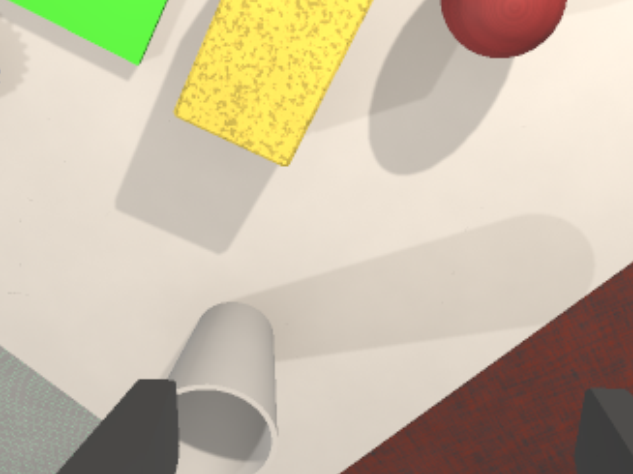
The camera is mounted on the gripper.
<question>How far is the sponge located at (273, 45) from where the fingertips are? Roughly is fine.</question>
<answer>Approx. 27 centimetres</answer>
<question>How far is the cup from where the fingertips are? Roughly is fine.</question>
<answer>Approx. 34 centimetres</answer>
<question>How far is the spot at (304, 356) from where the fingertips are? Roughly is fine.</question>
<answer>Approx. 37 centimetres</answer>
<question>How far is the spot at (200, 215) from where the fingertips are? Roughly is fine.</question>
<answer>Approx. 34 centimetres</answer>
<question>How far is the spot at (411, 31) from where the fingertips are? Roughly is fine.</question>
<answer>Approx. 31 centimetres</answer>
